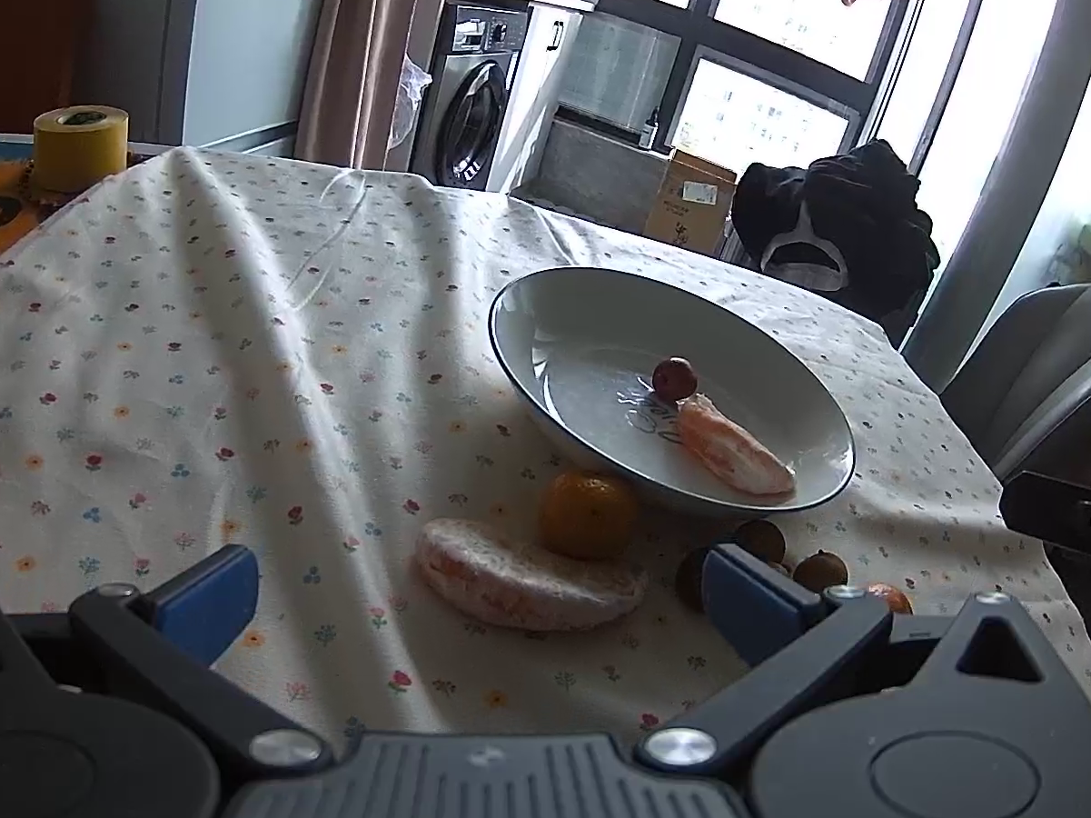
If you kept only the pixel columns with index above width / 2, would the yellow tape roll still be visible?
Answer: No
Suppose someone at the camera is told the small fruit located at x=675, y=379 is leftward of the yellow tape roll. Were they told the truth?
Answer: No
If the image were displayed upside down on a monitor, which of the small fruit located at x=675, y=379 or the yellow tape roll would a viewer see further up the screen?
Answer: The small fruit
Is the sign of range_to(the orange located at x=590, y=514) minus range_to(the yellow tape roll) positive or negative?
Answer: Negative
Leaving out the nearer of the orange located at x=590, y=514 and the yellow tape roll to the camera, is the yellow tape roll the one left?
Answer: Yes
